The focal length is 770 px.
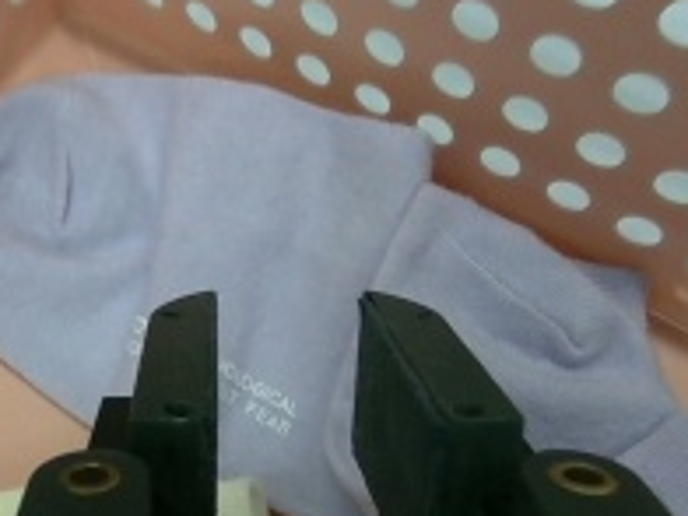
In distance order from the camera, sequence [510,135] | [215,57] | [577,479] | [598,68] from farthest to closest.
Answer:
[215,57], [510,135], [598,68], [577,479]

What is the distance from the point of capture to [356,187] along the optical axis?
0.527ft

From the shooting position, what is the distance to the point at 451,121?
16.2 cm

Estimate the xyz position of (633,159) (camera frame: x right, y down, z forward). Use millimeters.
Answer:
(51, -17, 147)

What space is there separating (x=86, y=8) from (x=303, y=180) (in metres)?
0.081

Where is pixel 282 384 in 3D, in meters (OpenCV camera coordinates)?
(-0.012, 0.024, 0.146)

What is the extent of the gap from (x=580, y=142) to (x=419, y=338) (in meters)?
0.073

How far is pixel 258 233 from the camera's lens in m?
0.160

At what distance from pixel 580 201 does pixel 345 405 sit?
0.209 ft

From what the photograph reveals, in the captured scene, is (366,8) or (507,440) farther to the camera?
(366,8)

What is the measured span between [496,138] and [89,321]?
9.2 cm

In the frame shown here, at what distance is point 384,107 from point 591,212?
0.155 feet

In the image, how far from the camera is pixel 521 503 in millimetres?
73

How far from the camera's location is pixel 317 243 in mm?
157

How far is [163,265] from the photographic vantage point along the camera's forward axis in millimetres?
159

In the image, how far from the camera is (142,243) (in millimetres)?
164

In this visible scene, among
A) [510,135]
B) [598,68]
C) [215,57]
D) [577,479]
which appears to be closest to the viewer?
[577,479]

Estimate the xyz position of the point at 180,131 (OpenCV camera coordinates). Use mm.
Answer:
(-36, -28, 168)

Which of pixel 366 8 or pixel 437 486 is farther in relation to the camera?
pixel 366 8

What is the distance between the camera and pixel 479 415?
77 millimetres

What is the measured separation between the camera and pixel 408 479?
8.4cm

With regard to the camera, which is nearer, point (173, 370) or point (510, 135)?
point (173, 370)

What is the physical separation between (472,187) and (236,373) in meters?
0.067
